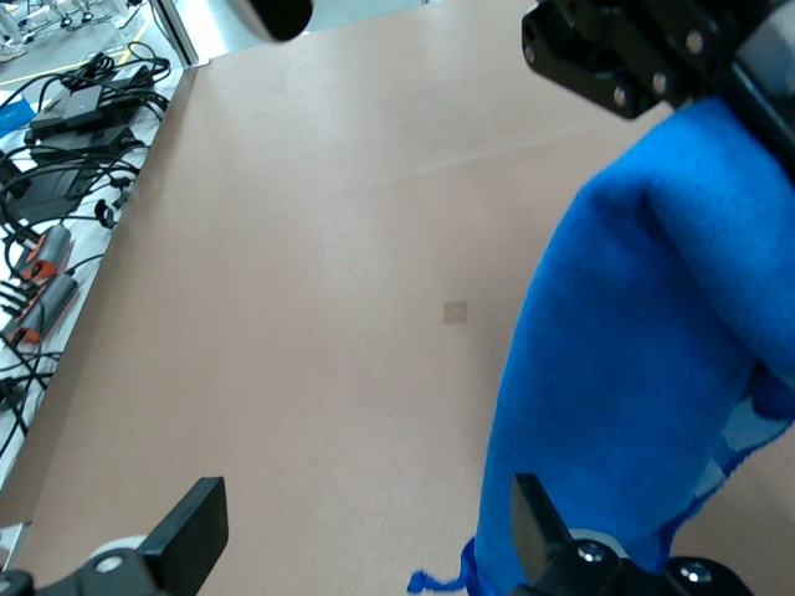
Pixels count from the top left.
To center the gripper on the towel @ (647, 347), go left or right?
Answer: right
